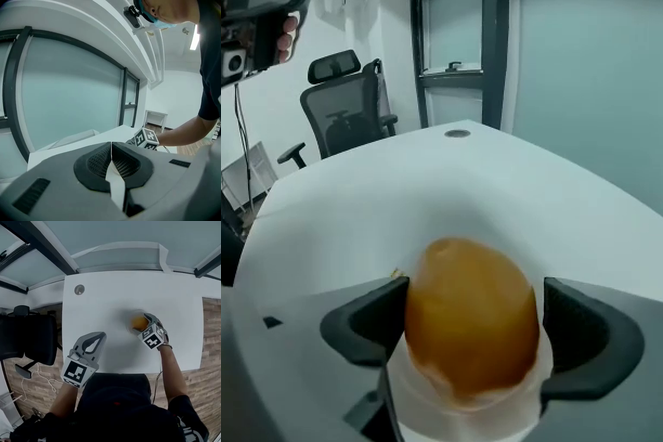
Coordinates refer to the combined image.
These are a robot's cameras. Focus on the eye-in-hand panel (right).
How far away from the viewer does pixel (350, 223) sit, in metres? Approx. 0.240 m
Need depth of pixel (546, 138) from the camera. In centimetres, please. Approx. 63.0 cm
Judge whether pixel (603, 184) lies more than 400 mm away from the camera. No
